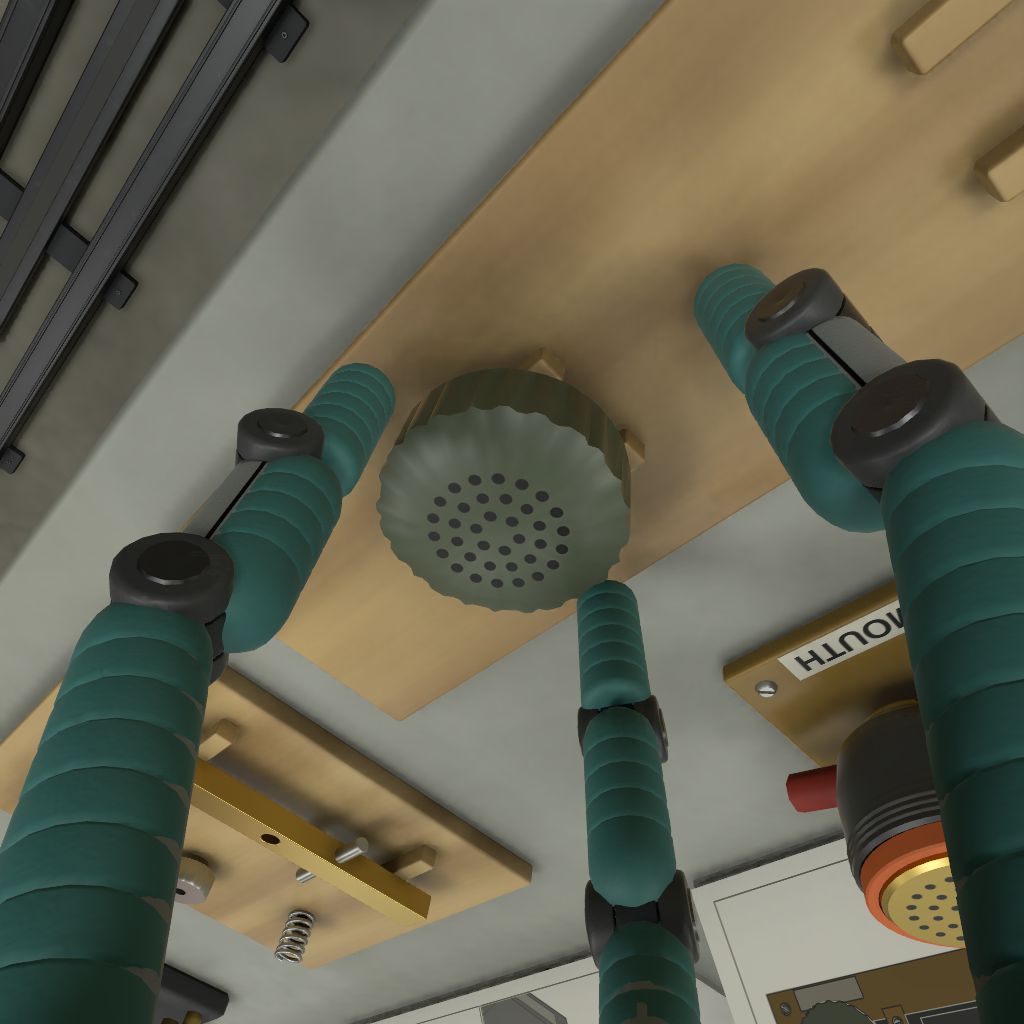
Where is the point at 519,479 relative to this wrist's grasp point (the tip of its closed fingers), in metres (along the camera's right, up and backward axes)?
(-0.010, -0.003, 0.005)

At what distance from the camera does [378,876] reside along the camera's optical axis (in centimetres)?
31.0

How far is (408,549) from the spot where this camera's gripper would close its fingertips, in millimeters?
43

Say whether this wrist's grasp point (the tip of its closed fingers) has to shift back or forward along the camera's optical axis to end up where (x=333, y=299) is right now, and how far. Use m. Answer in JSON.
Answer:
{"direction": "forward", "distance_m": 0.019}

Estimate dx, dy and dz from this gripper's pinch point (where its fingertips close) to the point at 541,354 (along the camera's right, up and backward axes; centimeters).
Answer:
(-0.5, 2.6, -0.6)

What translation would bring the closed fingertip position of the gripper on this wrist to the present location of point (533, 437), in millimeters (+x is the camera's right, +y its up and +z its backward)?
(-7, 6, 9)

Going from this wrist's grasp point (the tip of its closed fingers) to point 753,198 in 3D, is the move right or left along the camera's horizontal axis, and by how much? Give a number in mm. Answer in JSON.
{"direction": "right", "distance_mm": 37}

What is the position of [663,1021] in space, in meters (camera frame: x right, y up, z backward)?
(0.022, -0.075, -0.110)

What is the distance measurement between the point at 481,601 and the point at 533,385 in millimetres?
56

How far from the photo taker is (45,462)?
1.370 metres

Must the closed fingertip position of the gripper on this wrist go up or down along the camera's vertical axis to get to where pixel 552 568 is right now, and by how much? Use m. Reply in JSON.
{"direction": "down", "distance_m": 0.023}

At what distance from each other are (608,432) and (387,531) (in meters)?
0.057

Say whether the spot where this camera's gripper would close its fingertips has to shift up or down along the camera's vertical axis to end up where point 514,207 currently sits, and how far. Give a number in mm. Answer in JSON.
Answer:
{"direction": "up", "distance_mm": 54}

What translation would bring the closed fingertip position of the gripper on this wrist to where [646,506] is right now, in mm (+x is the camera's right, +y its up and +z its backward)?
(24, -9, -32)

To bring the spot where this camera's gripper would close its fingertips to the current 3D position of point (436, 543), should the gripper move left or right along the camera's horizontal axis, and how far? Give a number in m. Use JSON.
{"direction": "left", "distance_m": 0.029}

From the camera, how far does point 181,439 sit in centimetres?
21.8

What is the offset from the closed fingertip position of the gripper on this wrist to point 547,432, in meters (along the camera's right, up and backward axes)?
(-0.004, 0.007, 0.009)

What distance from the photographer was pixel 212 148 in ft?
3.292

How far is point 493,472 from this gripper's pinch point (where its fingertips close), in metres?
0.017

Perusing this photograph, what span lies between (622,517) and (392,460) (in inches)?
2.09
